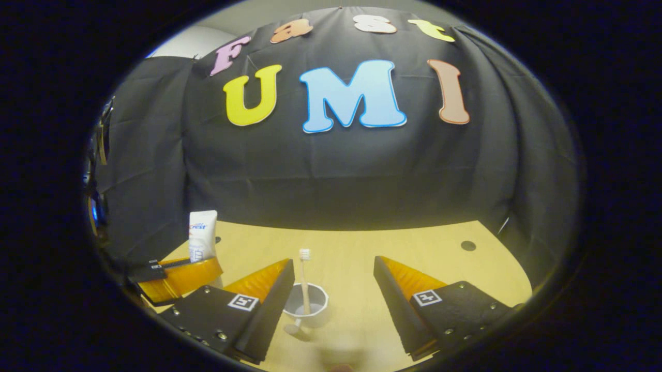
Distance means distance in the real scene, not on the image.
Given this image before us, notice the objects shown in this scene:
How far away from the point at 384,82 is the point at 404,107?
13.1cm

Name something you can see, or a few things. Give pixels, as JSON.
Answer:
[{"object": "toothpaste tube", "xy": [202, 235]}, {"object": "toothbrush", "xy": [305, 276]}, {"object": "small white cup", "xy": [315, 307]}]

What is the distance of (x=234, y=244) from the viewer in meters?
0.476

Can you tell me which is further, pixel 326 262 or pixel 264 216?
pixel 264 216

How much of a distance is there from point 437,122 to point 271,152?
2.161ft

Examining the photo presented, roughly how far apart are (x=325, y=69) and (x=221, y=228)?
858mm

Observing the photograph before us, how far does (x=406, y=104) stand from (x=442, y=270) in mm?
596

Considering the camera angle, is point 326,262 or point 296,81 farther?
point 296,81

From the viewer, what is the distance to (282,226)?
74.6 centimetres

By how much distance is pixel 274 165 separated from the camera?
659 mm

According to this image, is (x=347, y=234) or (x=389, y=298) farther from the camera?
(x=347, y=234)

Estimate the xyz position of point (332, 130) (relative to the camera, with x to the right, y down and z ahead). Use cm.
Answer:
(0.2, -24.4, 56.6)

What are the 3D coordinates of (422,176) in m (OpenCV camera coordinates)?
(0.329, -0.056, 0.538)

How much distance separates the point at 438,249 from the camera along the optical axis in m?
0.394

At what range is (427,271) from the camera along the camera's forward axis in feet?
1.058

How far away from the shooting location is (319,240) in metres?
0.515

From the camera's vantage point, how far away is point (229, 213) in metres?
0.792

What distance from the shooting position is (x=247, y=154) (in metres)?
0.671
